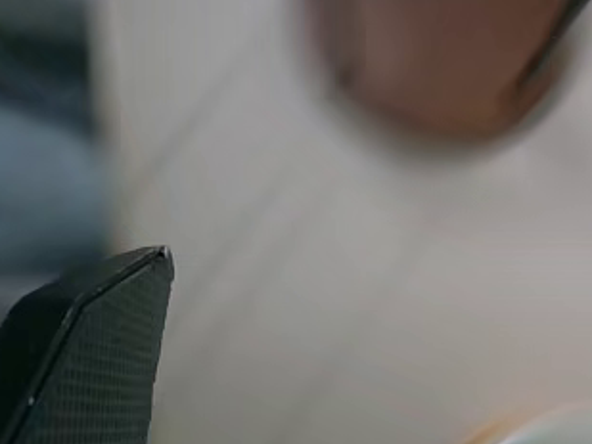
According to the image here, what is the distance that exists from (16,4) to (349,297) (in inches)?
12.37

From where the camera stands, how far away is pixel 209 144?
0.283 m

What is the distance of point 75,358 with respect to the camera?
0.243 feet

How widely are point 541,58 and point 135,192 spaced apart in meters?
0.157

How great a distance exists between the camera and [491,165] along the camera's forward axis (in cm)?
27.4

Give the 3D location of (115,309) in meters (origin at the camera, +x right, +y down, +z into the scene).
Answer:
(-0.020, 0.009, 0.085)

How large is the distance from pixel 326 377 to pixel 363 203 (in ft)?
0.209

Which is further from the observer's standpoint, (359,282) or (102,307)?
(359,282)

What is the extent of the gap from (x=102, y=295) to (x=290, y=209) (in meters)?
0.198

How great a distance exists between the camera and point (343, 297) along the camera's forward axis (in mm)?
274

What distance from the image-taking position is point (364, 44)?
0.279 m

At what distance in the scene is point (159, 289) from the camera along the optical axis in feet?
0.334

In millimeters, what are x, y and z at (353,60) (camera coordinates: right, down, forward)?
(22, -60, 279)

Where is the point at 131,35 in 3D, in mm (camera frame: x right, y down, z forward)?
(-62, -71, 288)

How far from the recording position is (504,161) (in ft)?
0.897

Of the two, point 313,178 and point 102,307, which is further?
point 313,178

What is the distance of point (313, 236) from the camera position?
27.7 centimetres

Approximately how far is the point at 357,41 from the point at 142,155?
0.090 m

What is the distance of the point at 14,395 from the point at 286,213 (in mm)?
214

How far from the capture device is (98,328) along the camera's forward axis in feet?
0.262
